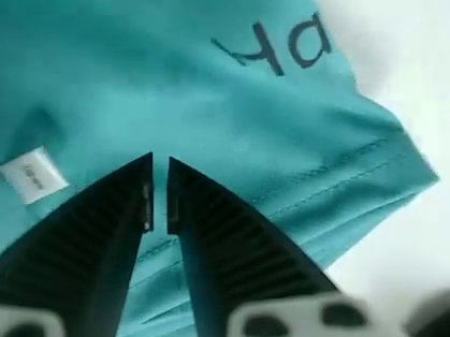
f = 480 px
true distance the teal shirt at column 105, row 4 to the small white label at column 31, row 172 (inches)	2.5
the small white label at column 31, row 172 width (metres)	0.016
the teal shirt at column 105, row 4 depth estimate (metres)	0.155
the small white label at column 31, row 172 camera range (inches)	6.5
